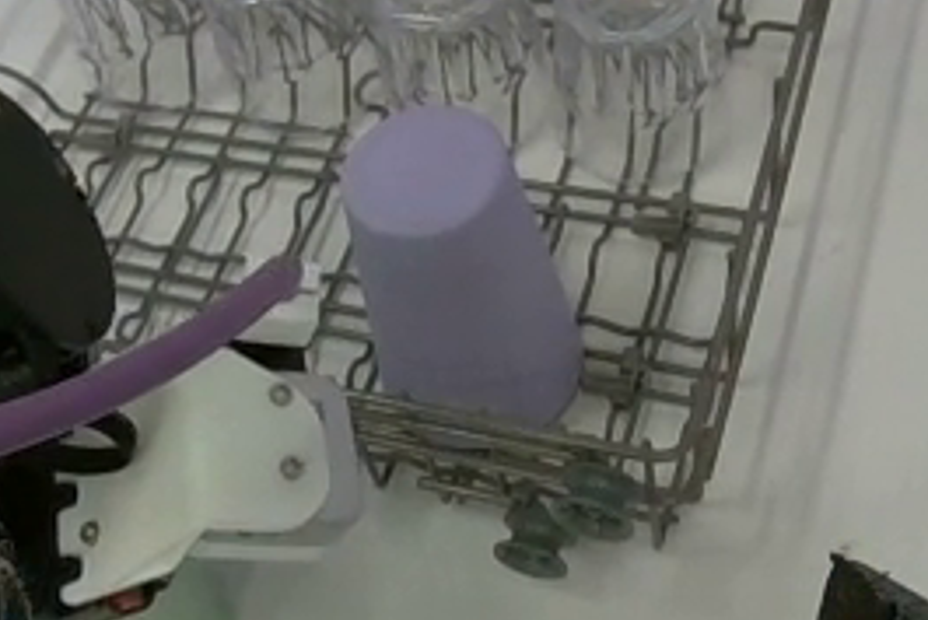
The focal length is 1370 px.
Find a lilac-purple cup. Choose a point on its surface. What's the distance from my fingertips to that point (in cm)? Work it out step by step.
Where the fingertips would meet: pixel (413, 590), depth: about 14.9 cm
Lilac-purple cup: pixel (474, 317), depth: about 50.2 cm
Forward = object depth - fingertip depth = 50.2 - 14.9 = 35.3 cm
Right of the fingertips: about 1.8 cm
Down from the fingertips: about -5.1 cm
Straight-line distance = sqrt(forward^2 + right^2 + down^2) = sqrt(35.3^2 + 1.8^2 + (-5.1)^2) = 35.7 cm
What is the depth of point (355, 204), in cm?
48.0
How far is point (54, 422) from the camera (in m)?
0.24
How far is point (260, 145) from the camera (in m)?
0.69
